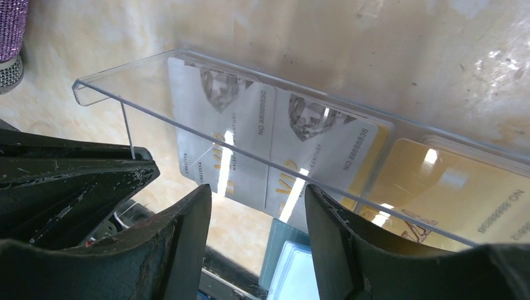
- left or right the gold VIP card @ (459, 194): Right.
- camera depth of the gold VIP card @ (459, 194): 11.6 cm.
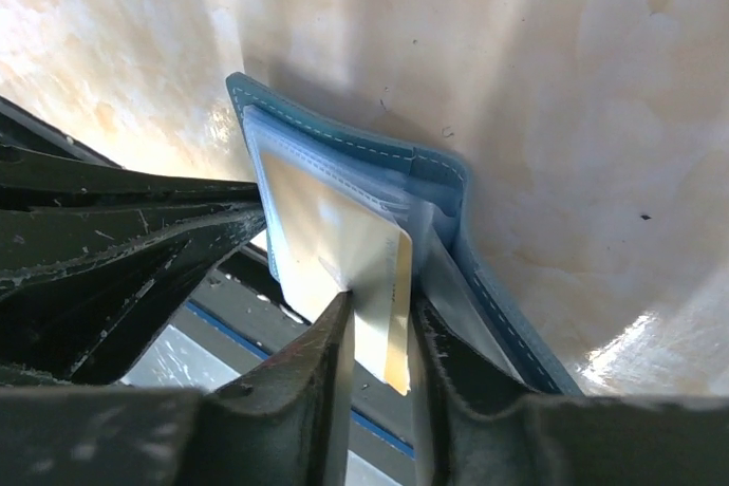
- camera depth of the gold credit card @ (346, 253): 13.2 cm.
